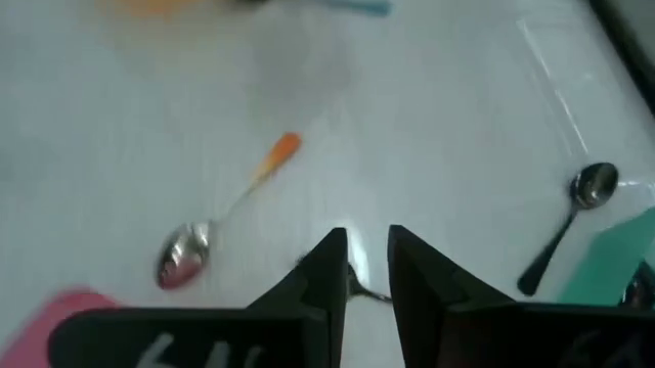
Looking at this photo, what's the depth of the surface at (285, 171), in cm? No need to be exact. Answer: 30 centimeters.
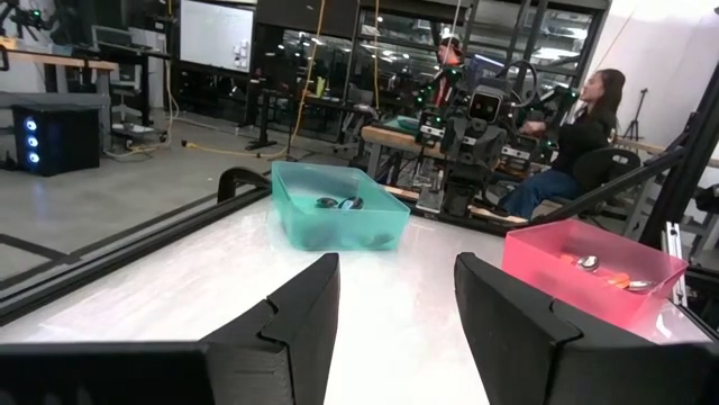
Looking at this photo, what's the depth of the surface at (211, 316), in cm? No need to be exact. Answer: 35 centimeters.
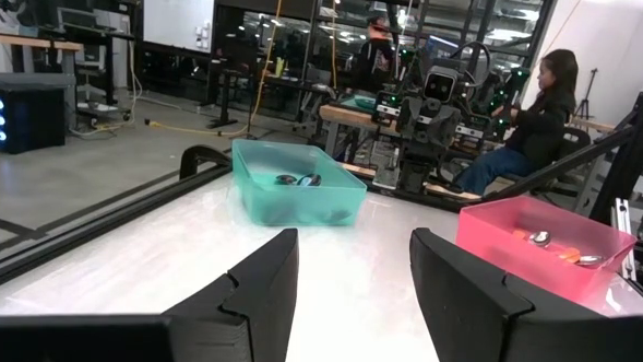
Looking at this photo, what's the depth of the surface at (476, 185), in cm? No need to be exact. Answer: 223 centimeters.
